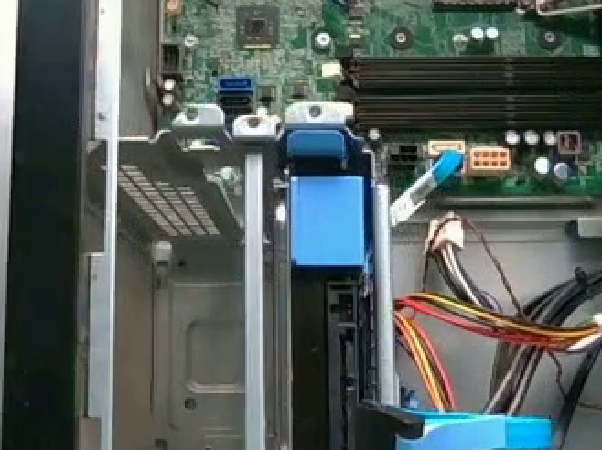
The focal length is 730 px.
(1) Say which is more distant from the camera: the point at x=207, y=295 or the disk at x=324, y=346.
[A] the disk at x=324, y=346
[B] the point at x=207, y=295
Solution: [B] the point at x=207, y=295
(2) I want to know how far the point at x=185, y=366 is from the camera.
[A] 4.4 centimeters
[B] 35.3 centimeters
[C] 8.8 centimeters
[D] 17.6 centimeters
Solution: [B] 35.3 centimeters
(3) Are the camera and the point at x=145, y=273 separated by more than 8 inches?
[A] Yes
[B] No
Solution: [A] Yes
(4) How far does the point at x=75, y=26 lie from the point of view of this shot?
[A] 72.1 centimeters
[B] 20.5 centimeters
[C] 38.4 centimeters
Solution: [B] 20.5 centimeters
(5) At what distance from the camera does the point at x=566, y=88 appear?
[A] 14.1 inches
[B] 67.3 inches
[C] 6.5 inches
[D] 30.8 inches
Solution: [A] 14.1 inches
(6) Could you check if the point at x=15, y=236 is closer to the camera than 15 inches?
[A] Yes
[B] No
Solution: [A] Yes
